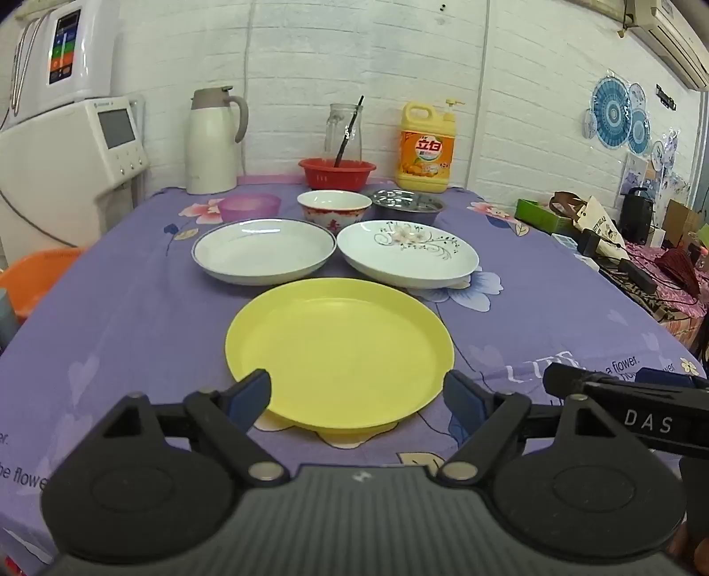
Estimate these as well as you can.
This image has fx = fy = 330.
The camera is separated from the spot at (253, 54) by 0.637 meters.
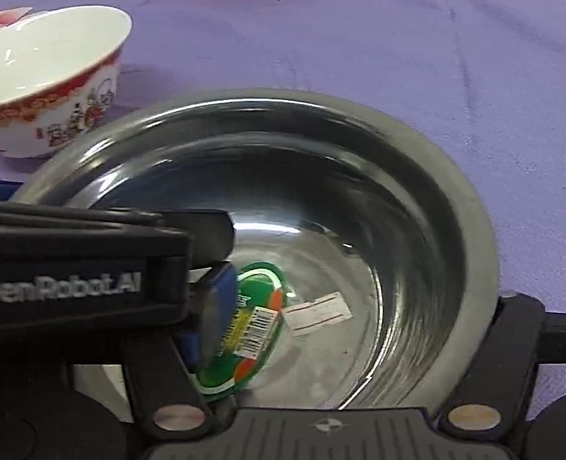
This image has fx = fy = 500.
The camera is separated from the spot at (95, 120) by 0.227 meters.
